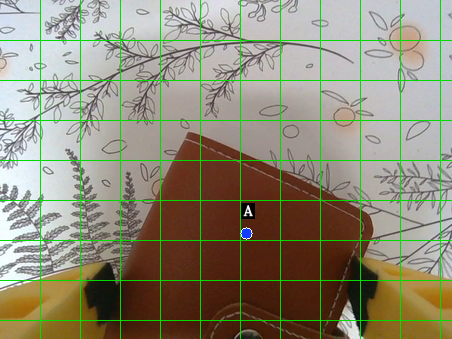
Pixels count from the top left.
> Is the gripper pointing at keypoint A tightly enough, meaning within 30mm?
Yes.
